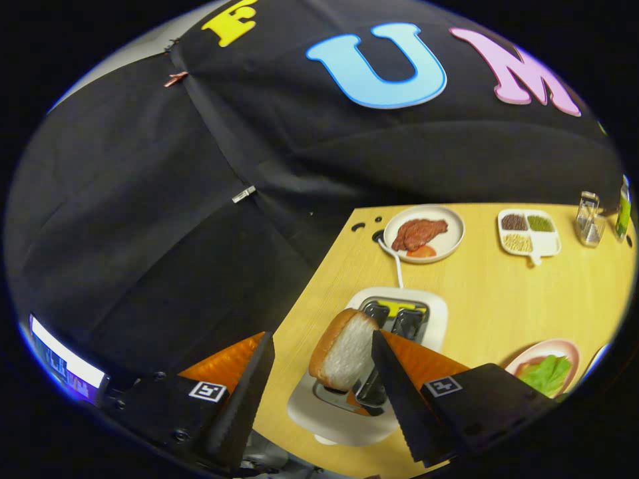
A string stretched from pixel (465,269) to pixel (392,107) would measure 473 millimeters.
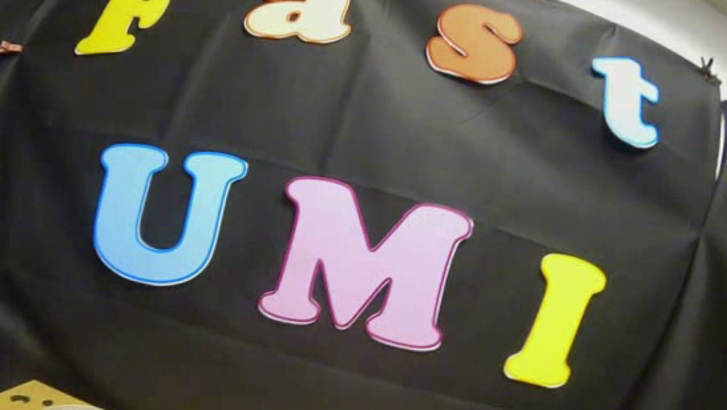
A string stretched from pixel (545,256) to pixel (120,95) would measure 957 millimeters.
